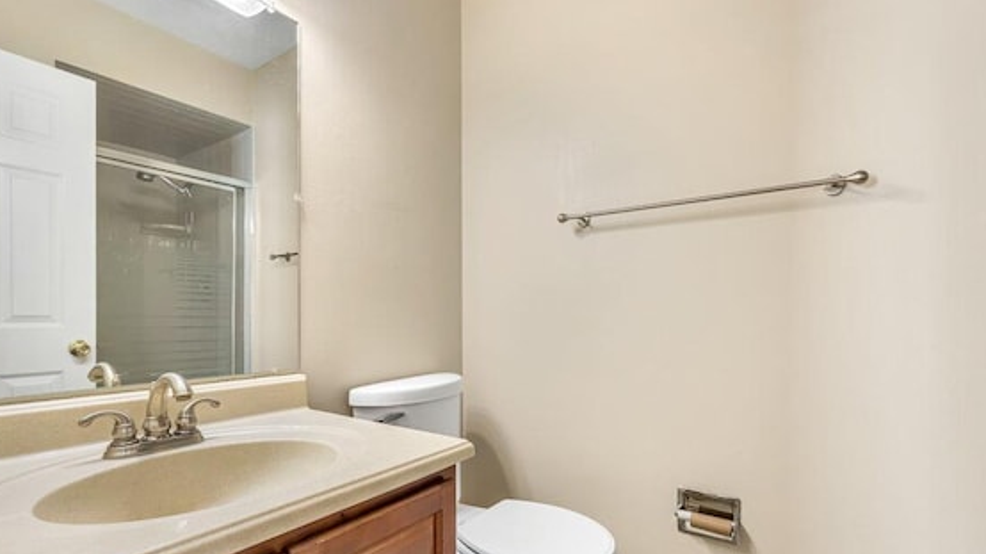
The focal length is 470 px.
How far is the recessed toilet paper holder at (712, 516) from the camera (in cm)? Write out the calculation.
Edges: (674, 513), (741, 525)
Real size: about 19.4 cm
Apparent size = sqrt((741 - 674)^2 + (525 - 513)^2) = 68 px
Depth = focal length * real size / apparent size = 470 * 19.4 / 68 = 134.1 cm
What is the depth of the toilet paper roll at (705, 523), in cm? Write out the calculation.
Edges: (677, 518), (734, 530)
Real size: about 16.6 cm
Apparent size = sqrt((734 - 677)^2 + (530 - 518)^2) = 58 px
Depth = focal length * real size / apparent size = 470 * 16.6 / 58 = 134.5 cm
